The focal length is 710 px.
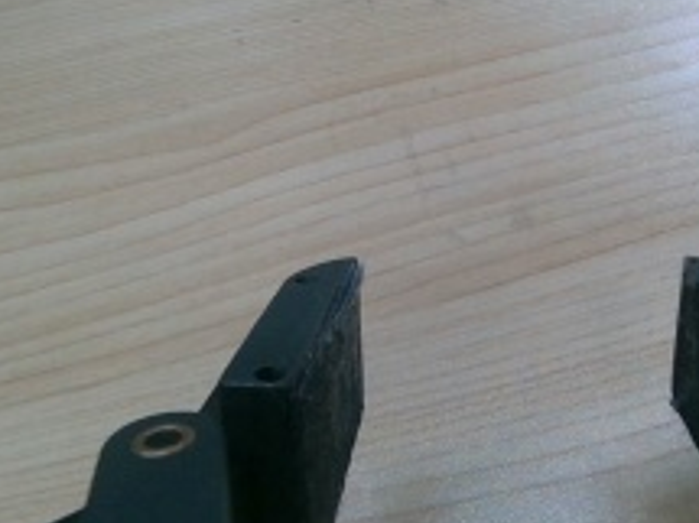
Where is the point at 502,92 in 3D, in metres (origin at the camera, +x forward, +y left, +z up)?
(0.192, -0.043, 0.047)

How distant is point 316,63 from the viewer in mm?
215

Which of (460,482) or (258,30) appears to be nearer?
(460,482)

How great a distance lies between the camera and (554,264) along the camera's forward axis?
0.154 m

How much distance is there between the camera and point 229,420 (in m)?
0.074

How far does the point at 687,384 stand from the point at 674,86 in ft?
0.377

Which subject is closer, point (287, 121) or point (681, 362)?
point (681, 362)

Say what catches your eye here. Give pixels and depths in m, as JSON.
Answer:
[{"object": "wooden table", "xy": [668, 63], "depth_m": 0.188}]

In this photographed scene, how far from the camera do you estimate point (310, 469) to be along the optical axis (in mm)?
76

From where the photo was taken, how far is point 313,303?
0.091 meters

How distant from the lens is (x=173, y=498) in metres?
0.062

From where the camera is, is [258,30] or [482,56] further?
[258,30]

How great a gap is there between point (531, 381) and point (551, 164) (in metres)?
0.062

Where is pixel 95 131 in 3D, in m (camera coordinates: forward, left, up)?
(0.213, 0.071, 0.037)

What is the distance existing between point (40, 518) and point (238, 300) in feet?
0.188

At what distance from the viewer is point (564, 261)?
154mm

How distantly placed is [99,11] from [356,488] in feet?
0.639

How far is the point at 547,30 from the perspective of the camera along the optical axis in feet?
0.675
